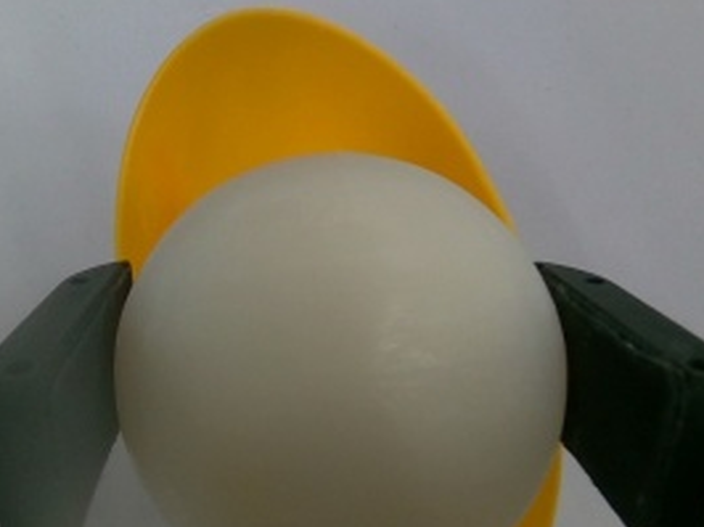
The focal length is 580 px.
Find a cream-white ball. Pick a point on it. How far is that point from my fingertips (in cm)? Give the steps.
Where the fingertips would meet: at (325, 295), depth: about 11.2 cm
Cream-white ball: at (340, 345), depth: about 7.1 cm
Forward = object depth - fingertip depth = 7.1 - 11.2 = -4.1 cm
Right of the fingertips: about -0.1 cm
Down from the fingertips: about 0.4 cm
Distance = sqrt(forward^2 + right^2 + down^2) = sqrt((-4.1)^2 + (-0.1)^2 + 0.4^2) = 4.1 cm
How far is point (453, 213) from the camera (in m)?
0.081
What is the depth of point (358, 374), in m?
0.070
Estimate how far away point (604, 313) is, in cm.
7.7
